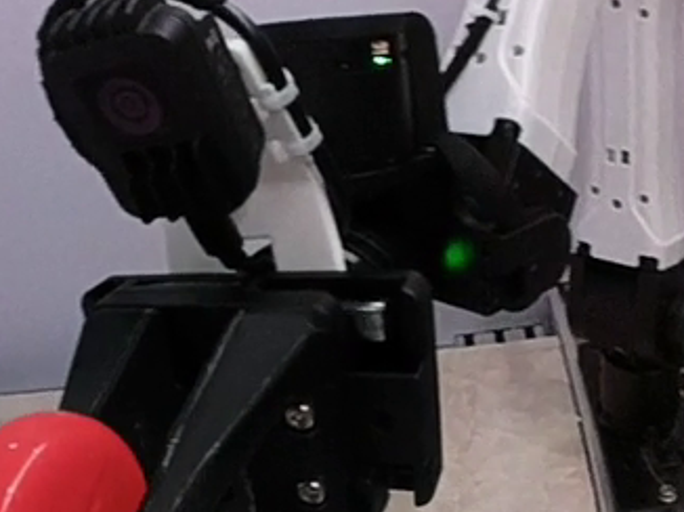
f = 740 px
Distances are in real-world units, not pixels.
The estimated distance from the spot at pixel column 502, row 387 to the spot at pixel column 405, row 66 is 40.4 cm.
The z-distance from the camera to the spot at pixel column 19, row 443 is 12.1 cm.
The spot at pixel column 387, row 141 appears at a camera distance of 26.2 cm.
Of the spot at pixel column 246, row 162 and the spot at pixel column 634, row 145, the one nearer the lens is the spot at pixel column 246, row 162.
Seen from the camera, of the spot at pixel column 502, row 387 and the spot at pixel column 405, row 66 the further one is the spot at pixel column 502, row 387.
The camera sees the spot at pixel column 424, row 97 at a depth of 27.0 cm.
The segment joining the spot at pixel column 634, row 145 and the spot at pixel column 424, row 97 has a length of 19.8 cm.
